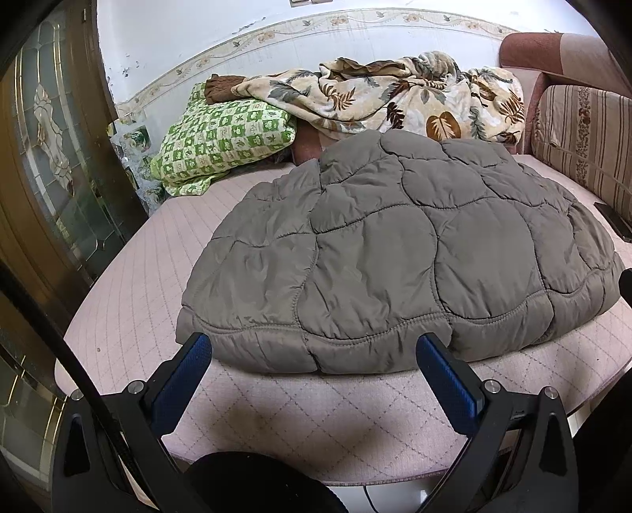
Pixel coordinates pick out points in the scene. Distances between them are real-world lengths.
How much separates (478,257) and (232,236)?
0.235 m

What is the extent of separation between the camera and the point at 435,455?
0.128 metres

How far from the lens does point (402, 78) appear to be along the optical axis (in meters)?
0.591

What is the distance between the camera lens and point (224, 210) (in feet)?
1.813

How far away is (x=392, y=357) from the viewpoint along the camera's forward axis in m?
0.153

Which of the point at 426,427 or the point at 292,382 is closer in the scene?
the point at 426,427

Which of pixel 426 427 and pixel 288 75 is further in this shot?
pixel 288 75

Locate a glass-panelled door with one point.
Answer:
[47, 166]

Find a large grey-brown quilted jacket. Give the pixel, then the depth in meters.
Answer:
(395,253), 0.165 meters

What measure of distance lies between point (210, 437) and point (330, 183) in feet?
0.968

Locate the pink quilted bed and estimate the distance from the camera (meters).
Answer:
(308,418), 0.176 meters

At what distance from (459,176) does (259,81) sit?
679 millimetres

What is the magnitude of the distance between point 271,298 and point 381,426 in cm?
13.6

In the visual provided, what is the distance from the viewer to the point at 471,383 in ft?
0.211

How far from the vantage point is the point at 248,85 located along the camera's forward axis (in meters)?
0.575

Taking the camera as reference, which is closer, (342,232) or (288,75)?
(342,232)

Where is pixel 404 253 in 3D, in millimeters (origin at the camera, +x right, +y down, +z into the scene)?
(62, -7, 162)

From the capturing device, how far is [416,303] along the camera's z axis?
144mm

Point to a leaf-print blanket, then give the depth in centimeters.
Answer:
[403,99], 57.3 centimeters

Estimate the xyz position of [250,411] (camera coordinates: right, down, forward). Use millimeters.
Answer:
(-59, 133, 187)

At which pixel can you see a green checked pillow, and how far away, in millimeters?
(225,138), 601 millimeters

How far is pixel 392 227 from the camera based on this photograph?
0.586 ft
